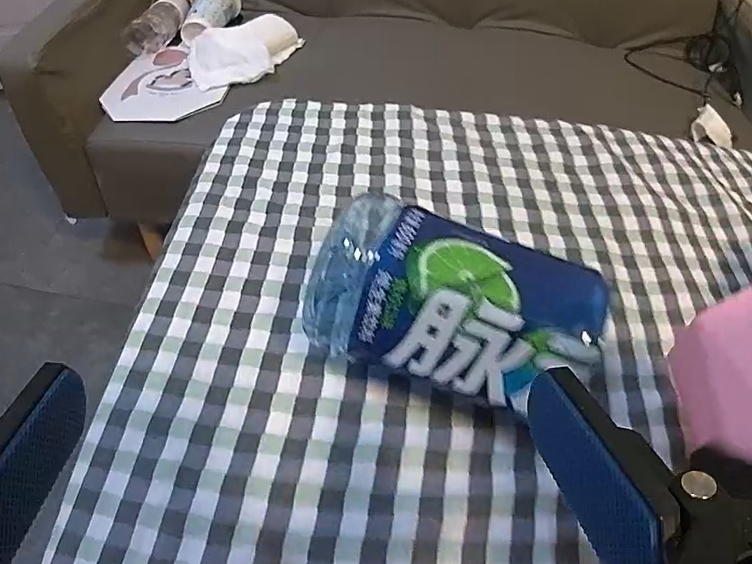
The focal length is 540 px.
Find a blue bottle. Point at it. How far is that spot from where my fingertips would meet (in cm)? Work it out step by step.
Where the fingertips would meet: at (305, 356), depth ≈ 13.1 cm
Blue bottle: at (411, 290), depth ≈ 18.3 cm
Ahead = object depth − fingertip depth = 18.3 − 13.1 = 5.2 cm
Right of the fingertips ≈ 3.6 cm
Down from the fingertips ≈ -0.9 cm
Total distance = √(ahead² + right² + down²) = √(5.2² + 3.6² + (-0.9)²) = 6.4 cm
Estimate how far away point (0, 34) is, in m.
1.37
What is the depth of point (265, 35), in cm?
86.0
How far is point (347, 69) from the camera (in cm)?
86.3
